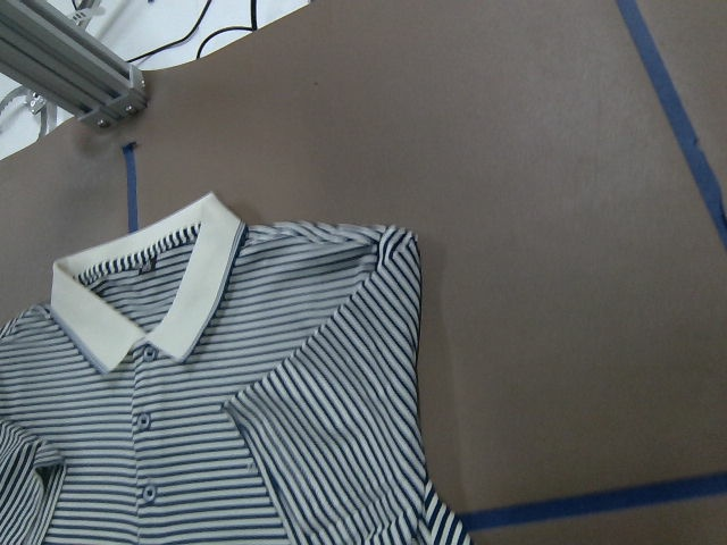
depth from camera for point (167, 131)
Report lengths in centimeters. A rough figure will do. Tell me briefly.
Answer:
In this image, the depth of point (167, 131) is roughly 46 cm.
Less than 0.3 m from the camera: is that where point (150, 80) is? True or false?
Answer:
false
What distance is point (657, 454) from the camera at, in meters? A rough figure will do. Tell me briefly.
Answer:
Measured from the camera, point (657, 454) is 0.26 m away.
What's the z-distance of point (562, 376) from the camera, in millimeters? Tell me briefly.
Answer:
Along the camera's viewing axis, point (562, 376) is 290 mm out.
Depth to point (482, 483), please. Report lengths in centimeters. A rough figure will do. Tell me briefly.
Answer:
The camera is separated from point (482, 483) by 29 cm.
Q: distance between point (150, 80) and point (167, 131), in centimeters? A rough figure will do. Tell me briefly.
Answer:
The 3D distance between point (150, 80) and point (167, 131) comes to 5 cm.
